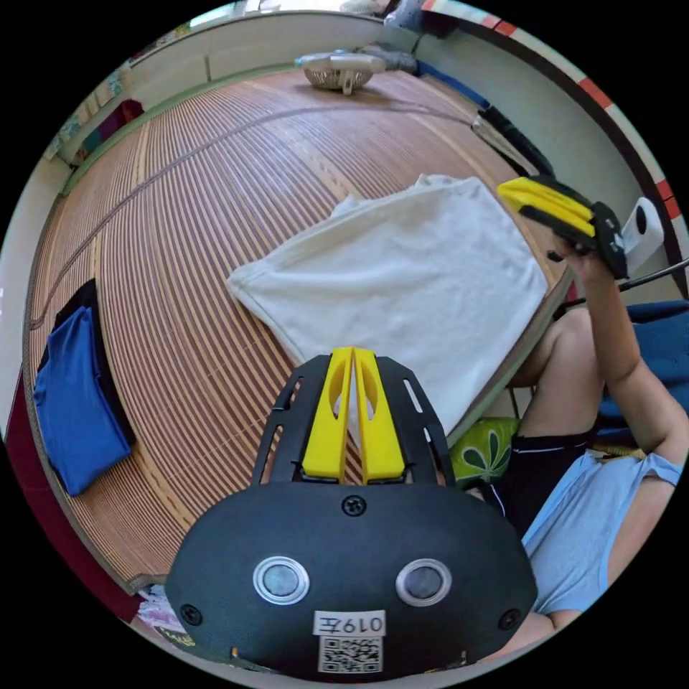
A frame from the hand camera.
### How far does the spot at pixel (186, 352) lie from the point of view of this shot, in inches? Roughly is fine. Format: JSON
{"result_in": 9}

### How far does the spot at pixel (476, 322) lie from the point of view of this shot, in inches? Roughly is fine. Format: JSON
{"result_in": 13}

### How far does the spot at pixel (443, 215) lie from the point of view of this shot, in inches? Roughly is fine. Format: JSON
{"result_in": 12}

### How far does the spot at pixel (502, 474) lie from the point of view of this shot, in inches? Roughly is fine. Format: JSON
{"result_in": 19}

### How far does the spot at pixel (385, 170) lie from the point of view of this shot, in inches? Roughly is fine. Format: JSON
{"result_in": 12}

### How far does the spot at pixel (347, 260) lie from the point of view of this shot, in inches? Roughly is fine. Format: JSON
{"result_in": 10}

